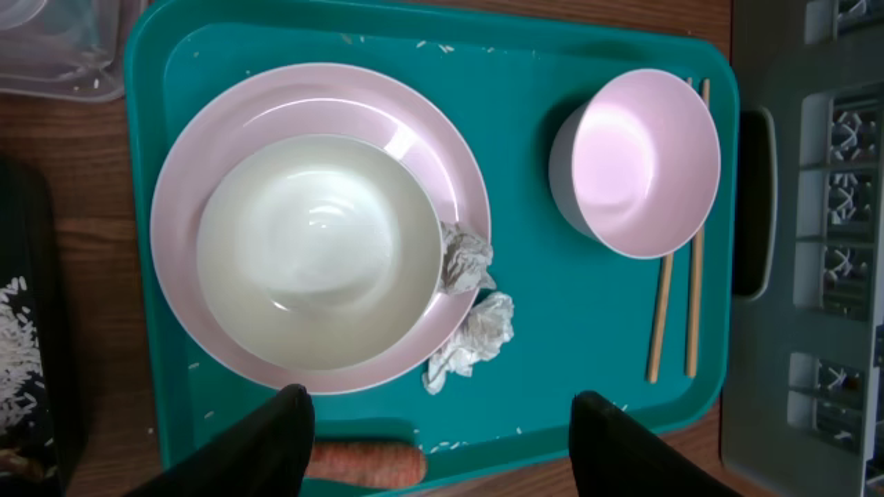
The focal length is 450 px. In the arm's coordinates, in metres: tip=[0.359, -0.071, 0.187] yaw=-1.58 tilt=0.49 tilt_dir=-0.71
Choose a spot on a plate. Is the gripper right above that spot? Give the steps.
Plate: at (305, 98)
Spot straight below the gripper: (341, 279)
Offset right in the picture ~ -0.019 m
Offset up in the picture ~ 0.103 m
Picture right, in the arm's axes = (cos(yaw), sin(yaw)) = (cos(-1.58), sin(-1.58)) = (-0.009, -1.000)
Picture up, in the arm's axes = (-sin(yaw), cos(yaw)) = (1.000, -0.009)
Move = offset right * picture right + offset up * picture up = -0.019 * (-0.009, -1.000) + 0.103 * (1.000, -0.009) = (0.103, 0.018) m
Target = tip + move = (0.359, -0.071) + (0.103, 0.018) = (0.462, -0.053) m
Length of the move = sqrt(0.103**2 + 0.018**2) = 0.105 m
Lined up (within 0.02 m)? 0.105 >= 0.02, so no
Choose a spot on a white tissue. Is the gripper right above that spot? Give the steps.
White tissue: at (484, 333)
Spot straight below the gripper: (341, 279)
Offset right in the picture ~ 0.082 m
Offset up in the picture ~ -0.033 m
Picture right, in the arm's axes = (cos(yaw), sin(yaw)) = (cos(-1.58), sin(-1.58)) = (-0.009, -1.000)
Picture up, in the arm's axes = (-sin(yaw), cos(yaw)) = (1.000, -0.009)
Move = offset right * picture right + offset up * picture up = 0.082 * (-0.009, -1.000) + (-0.033) * (1.000, -0.009) = (-0.034, -0.082) m
Target = tip + move = (0.359, -0.071) + (-0.034, -0.082) = (0.325, -0.153) m
Length of the move = sqrt((-0.034)**2 + (-0.082)**2) = 0.089 m
Lined up (within 0.02 m)? 0.089 >= 0.02, so no
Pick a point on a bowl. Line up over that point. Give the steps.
Bowl: at (637, 153)
Spot straight below the gripper: (341, 279)
Offset right in the picture ~ 0.215 m
Offset up in the picture ~ 0.084 m
Picture right, in the arm's axes = (cos(yaw), sin(yaw)) = (cos(-1.58), sin(-1.58)) = (-0.009, -1.000)
Picture up, in the arm's axes = (-sin(yaw), cos(yaw)) = (1.000, -0.009)
Move = offset right * picture right + offset up * picture up = 0.215 * (-0.009, -1.000) + 0.084 * (1.000, -0.009) = (0.082, -0.216) m
Target = tip + move = (0.359, -0.071) + (0.082, -0.216) = (0.441, -0.287) m
Length of the move = sqrt(0.082**2 + (-0.216)**2) = 0.231 m
Lined up to begin with (within 0.02 m)? 0.231 >= 0.02, so no
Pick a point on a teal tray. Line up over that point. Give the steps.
Teal tray: at (507, 90)
Spot straight below the gripper: (341, 279)
Offset right in the picture ~ 0.110 m
Offset up in the picture ~ 0.121 m
Picture right, in the arm's axes = (cos(yaw), sin(yaw)) = (cos(-1.58), sin(-1.58)) = (-0.009, -1.000)
Picture up, in the arm's axes = (-sin(yaw), cos(yaw)) = (1.000, -0.009)
Move = offset right * picture right + offset up * picture up = 0.110 * (-0.009, -1.000) + 0.121 * (1.000, -0.009) = (0.120, -0.111) m
Target = tip + move = (0.359, -0.071) + (0.120, -0.111) = (0.479, -0.182) m
Length of the move = sqrt(0.120**2 + (-0.111)**2) = 0.163 m
Lined up to begin with (within 0.02 m)? 0.163 >= 0.02, so no
